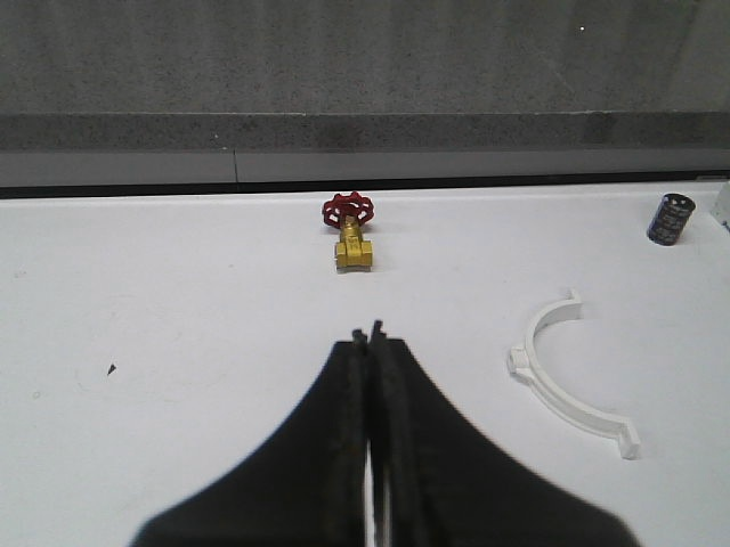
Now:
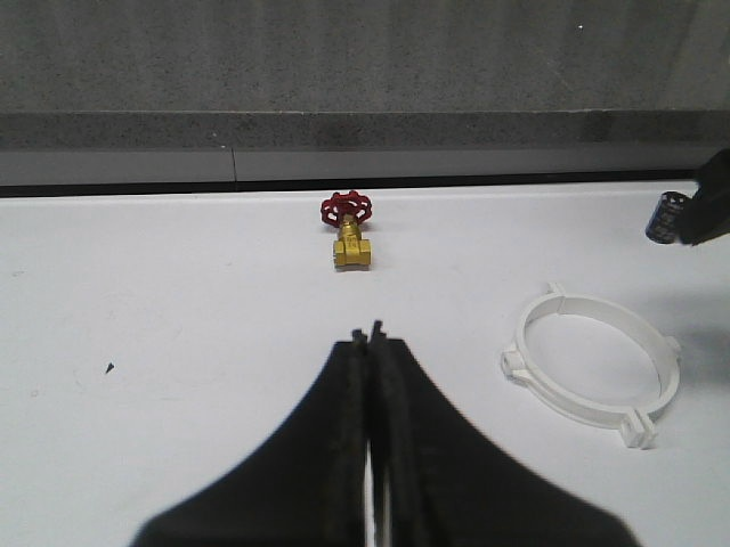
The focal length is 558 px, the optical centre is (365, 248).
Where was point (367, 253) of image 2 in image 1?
[369, 254]
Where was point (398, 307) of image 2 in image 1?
[400, 308]
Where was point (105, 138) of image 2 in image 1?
[107, 139]
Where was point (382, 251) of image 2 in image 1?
[384, 252]
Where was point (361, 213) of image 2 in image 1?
[362, 215]
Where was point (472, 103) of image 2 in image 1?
[474, 104]
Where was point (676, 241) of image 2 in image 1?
[678, 242]
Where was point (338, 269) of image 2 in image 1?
[339, 270]
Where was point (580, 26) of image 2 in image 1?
[581, 28]
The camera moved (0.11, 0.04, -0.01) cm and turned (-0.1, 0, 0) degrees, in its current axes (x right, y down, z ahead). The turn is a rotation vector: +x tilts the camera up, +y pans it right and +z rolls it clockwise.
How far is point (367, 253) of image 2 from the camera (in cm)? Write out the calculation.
Same point in image 1: (369, 254)
Lens distortion: small
Without the rotation = (369, 254) rotated by (0.1, 0, 0) degrees = (369, 253)
Shift in x = 369 - 367 = 2 px, too small to triangulate
Depth by eye ≈ 52.2 cm
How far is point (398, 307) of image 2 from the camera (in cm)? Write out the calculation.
Same point in image 1: (400, 308)
Lens distortion: small
Without the rotation = (400, 308) rotated by (0.1, 0, 0) degrees = (400, 307)
Shift in x = 400 - 398 = 2 px, too small to triangulate
Depth by eye ≈ 49.7 cm
